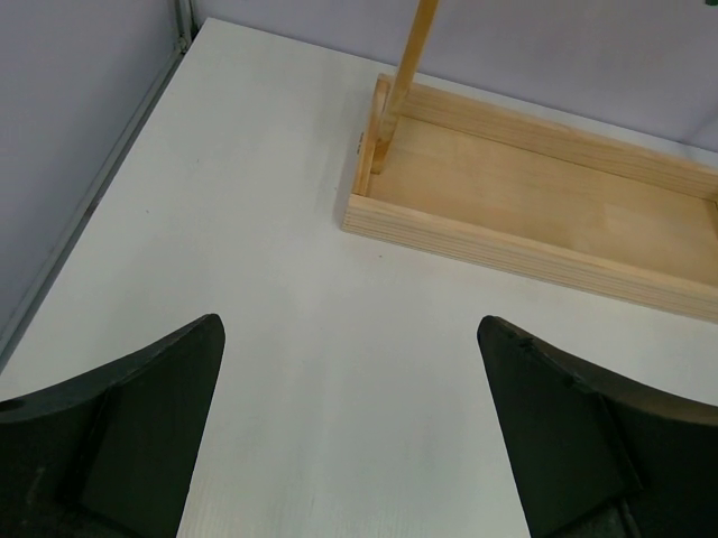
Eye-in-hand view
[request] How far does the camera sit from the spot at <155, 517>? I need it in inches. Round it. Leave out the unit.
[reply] 4
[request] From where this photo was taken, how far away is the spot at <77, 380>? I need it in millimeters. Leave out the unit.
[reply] 93
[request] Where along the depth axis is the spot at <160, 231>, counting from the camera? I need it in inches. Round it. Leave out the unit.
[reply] 18
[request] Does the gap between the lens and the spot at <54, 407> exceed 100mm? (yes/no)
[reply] no
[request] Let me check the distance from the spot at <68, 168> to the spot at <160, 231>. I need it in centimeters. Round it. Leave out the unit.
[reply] 13
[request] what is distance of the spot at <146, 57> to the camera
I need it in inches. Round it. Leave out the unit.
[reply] 23
